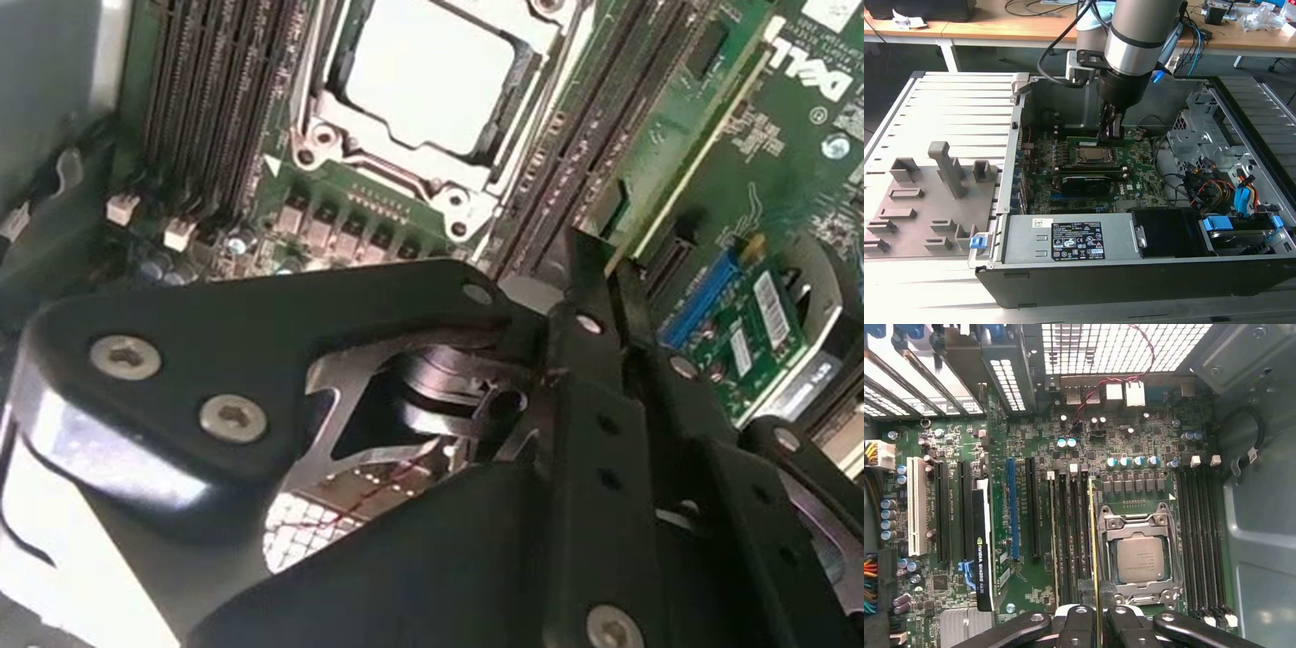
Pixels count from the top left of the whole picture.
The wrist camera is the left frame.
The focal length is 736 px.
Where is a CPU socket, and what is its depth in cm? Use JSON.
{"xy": [422, 60], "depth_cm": 21.6}
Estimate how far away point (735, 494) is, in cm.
9.3
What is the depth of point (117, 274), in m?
0.277
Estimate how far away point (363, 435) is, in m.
0.105
